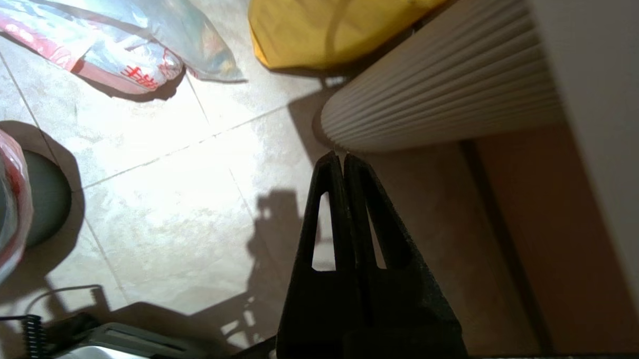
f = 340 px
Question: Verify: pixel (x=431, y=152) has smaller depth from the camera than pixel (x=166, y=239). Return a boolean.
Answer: False

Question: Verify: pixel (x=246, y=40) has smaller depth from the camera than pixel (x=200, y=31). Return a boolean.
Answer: False

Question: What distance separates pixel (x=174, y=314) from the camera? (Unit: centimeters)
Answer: 74 cm

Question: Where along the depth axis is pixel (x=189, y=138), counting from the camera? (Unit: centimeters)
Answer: 74 cm

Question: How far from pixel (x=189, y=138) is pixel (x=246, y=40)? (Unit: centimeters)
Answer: 25 cm

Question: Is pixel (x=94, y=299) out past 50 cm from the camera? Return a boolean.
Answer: True

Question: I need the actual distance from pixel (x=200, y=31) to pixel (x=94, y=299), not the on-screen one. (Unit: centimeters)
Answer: 59 cm

